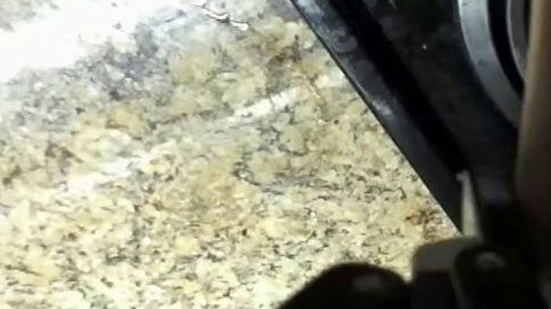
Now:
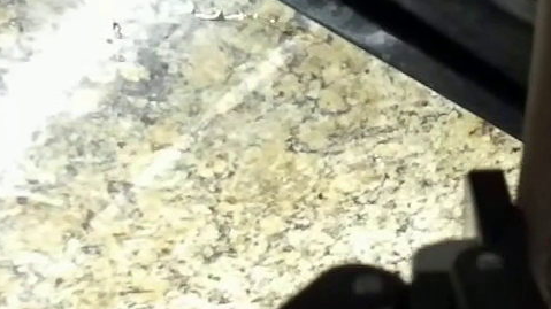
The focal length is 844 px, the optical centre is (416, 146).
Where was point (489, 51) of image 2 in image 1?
[460, 129]
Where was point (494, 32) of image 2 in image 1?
[471, 113]
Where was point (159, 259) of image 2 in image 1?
[62, 242]
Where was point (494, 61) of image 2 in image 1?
[460, 140]
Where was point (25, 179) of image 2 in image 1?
out of view
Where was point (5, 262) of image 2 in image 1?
out of view
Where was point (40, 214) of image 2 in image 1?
out of view
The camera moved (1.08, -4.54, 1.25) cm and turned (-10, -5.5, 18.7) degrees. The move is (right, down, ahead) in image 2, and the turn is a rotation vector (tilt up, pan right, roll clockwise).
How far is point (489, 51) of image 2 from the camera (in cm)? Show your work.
In image 1: (460, 129)
Lens distortion: small
With the camera's turn undone = (460, 129) rotated by (10, 5.5, -18.7) degrees = (510, -46)
Shift in y = -46 - 51 = -97 px
Pixels from centre = -46 - 146 = -192 px
Depth = (focal length × move down - pixels from centre × move ahead) / shift = (844 × (-4.54) - (-192) × 1.25) / (-97) = (-3831.76 - (-240)) / (-97) = -3591.76 / (-97) = 37.0 cm
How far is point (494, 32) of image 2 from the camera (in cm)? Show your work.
In image 1: (471, 113)
Lens distortion: small
With the camera's turn undone = (471, 113) rotated by (10, 5.5, -18.7) degrees = (516, -66)
Shift in y = -66 - 32 = -98 px
Pixels from centre = -66 - 146 = -212 px
Depth = (focal length × move down - pixels from centre × move ahead) / shift = (844 × (-4.54) - (-212) × 1.25) / (-98) = (-3831.76 - (-265)) / (-98) = -3566.76 / (-98) = 36.4 cm
